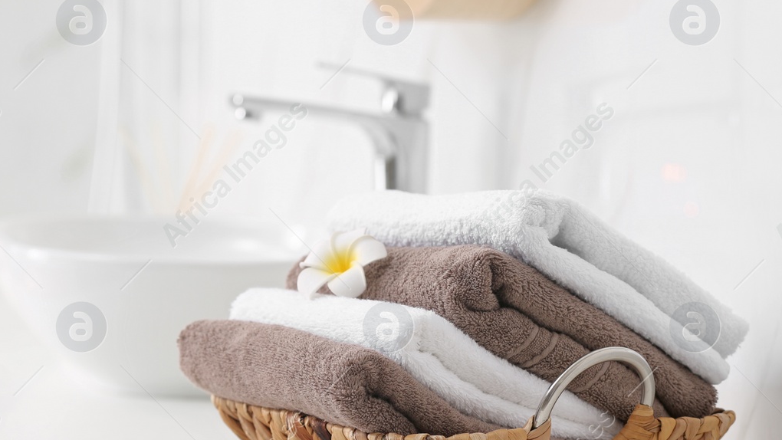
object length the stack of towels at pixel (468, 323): 38.2 centimetres.
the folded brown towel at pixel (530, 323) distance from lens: 116.9 centimetres.
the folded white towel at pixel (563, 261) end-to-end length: 29.5 centimetres.
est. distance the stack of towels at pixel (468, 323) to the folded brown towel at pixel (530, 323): 4.4 centimetres.
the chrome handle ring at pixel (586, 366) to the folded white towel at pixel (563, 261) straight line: 8.8 centimetres.
